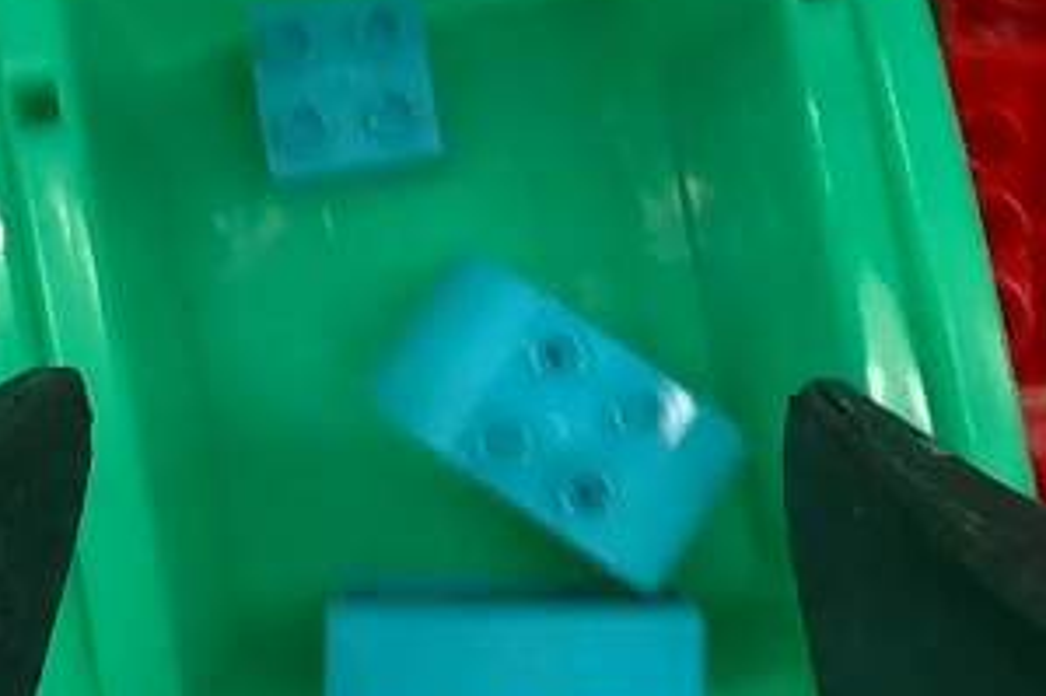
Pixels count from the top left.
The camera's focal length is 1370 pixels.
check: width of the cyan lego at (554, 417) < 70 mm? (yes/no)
Yes

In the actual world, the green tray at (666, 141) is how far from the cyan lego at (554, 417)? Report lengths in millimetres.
Around 68 mm

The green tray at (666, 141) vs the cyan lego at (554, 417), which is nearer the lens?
The cyan lego

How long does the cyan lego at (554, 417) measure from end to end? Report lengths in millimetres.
Around 58 mm

